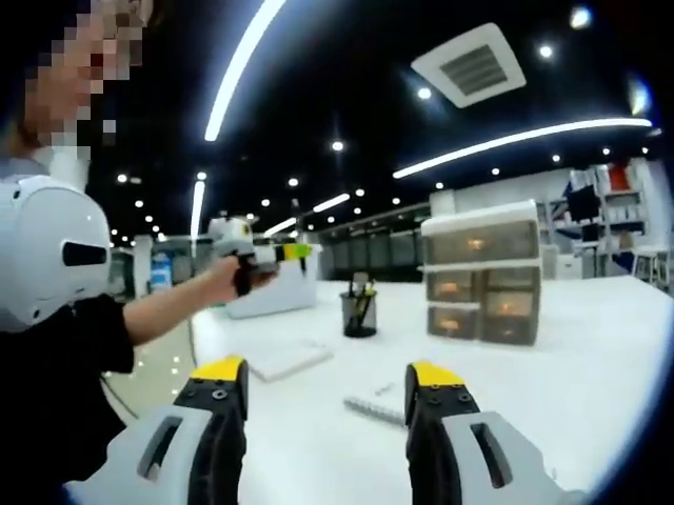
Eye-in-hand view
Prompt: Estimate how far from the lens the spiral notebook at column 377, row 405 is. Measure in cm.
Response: 19.9 centimeters

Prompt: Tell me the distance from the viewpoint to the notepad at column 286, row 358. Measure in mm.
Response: 348 millimeters

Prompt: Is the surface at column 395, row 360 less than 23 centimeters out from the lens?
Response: No

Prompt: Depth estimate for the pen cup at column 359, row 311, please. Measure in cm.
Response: 47.1 centimeters

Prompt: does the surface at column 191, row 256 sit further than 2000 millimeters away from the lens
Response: Yes

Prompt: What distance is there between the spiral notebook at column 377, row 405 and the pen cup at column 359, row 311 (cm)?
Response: 27.6 centimeters

